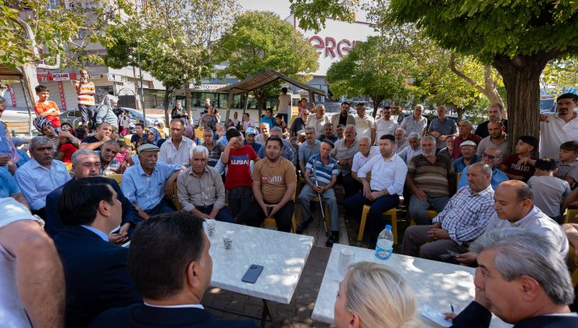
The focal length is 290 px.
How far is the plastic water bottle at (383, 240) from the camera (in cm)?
254.7
